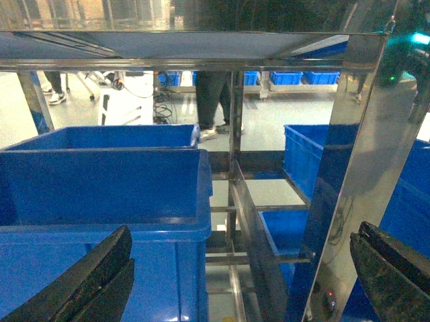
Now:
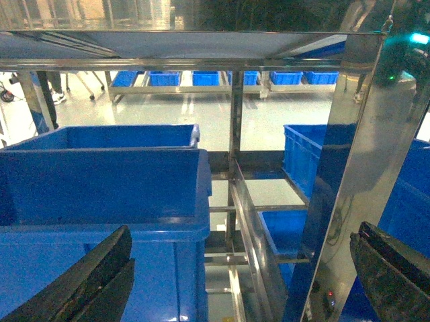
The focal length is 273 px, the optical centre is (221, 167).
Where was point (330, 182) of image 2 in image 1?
[331, 182]
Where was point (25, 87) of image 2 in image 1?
[25, 87]
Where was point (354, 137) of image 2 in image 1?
[356, 138]
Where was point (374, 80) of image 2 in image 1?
[376, 81]
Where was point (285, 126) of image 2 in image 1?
[285, 126]
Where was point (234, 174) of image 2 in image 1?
[234, 174]
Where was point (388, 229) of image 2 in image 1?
[389, 229]
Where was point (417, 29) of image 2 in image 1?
[419, 29]
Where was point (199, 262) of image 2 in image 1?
[200, 262]
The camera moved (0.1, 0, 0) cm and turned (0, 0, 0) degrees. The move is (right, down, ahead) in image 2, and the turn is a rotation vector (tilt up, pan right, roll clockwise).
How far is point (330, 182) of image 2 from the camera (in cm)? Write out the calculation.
Same point in image 1: (331, 182)
Lens distortion: small
Corrected for the turn = (331, 182) rotated by (0, 0, 0) degrees = (331, 182)
Parallax in x = 331 - 330 = 1 px, too small to triangulate
Depth by eye ≈ 19.0 cm
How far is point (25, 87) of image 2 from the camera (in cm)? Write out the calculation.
Same point in image 1: (25, 87)
Lens distortion: small
Corrected for the turn = (25, 87) rotated by (0, 0, 0) degrees = (25, 87)
Parallax in x = 25 - 25 = 0 px, too small to triangulate
Depth by eye ≈ 89.6 cm
